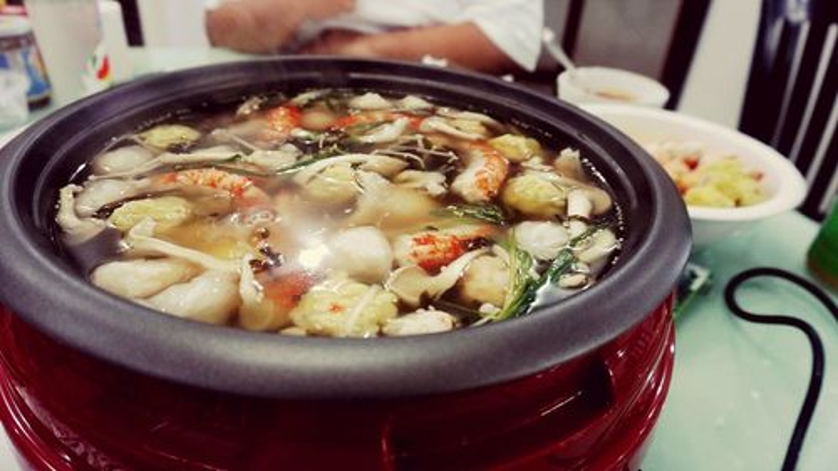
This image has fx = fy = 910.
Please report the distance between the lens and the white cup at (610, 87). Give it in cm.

The camera is 79.9 cm from the white cup at (610, 87).

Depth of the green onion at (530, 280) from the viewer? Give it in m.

That's 0.401 m.

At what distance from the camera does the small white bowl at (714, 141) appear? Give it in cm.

62.5 cm from the camera.

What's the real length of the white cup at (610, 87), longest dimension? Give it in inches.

My estimate is 3.7 in.

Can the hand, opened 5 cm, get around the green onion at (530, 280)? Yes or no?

Yes

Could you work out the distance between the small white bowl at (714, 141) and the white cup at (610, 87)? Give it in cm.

Just about 18.9 cm.

